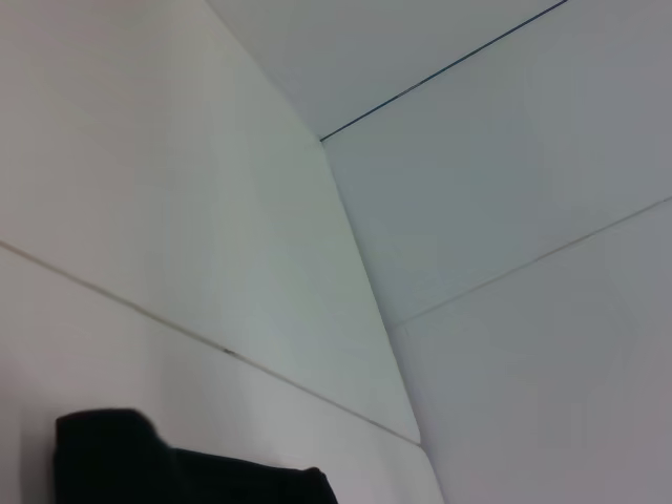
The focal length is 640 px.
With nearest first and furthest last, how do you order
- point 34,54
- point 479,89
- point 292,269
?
point 34,54 → point 292,269 → point 479,89

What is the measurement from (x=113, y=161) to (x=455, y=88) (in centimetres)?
69.3

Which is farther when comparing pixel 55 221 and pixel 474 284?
pixel 474 284

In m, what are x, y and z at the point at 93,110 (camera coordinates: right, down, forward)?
(-0.171, -0.106, 0.469)

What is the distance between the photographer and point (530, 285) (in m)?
0.870

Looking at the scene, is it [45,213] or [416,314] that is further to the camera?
[416,314]

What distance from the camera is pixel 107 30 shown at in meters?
0.552

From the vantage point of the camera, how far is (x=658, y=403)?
0.756 meters

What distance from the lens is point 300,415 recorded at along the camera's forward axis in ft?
1.829

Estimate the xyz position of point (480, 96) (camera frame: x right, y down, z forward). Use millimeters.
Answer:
(235, -248, 998)

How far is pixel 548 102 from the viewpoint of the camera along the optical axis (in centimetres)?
94.0

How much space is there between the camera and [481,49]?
3.345 feet

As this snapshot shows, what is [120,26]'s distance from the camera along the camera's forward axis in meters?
0.578

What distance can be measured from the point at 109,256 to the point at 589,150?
2.329ft

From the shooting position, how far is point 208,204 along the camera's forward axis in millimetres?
574

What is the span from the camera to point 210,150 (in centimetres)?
63.6

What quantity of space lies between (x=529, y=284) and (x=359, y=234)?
281 mm

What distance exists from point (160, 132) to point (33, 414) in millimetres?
312

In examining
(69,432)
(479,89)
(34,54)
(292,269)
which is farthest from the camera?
(479,89)

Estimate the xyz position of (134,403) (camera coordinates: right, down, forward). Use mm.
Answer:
(-110, 84, 365)

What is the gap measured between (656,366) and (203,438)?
1.944 feet

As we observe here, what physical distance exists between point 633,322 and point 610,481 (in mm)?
192

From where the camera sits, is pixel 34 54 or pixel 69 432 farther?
pixel 34 54
